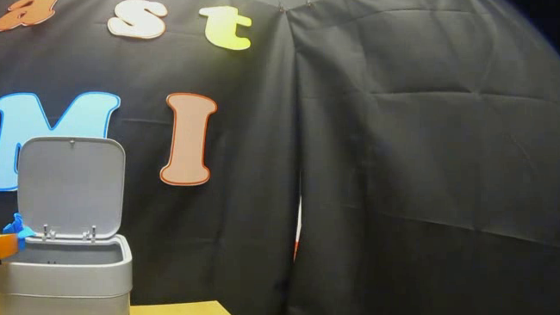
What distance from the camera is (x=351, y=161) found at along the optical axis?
2.512 feet

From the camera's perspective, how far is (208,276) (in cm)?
77.3

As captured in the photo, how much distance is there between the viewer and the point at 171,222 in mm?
715

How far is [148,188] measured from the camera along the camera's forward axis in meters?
0.669

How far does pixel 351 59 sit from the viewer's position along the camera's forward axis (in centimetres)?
81.7

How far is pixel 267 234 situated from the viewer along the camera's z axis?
823mm

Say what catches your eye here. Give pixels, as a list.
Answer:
- blue wad (21, 229)

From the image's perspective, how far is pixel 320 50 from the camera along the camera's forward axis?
2.977 feet

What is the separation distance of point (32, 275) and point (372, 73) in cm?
91.1

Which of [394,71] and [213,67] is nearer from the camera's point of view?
[394,71]

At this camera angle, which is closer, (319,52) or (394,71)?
(394,71)

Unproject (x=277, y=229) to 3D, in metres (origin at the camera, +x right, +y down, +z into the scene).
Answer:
(-0.002, 0.250, 0.826)

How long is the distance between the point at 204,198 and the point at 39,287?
0.605 metres

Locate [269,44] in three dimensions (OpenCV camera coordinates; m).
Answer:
(-0.008, -0.497, 0.982)

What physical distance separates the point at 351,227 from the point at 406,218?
0.165 metres

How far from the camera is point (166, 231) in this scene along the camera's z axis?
0.704m

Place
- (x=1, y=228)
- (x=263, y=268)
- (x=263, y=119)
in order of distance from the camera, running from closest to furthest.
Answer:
1. (x=1, y=228)
2. (x=263, y=268)
3. (x=263, y=119)

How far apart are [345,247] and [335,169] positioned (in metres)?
0.249
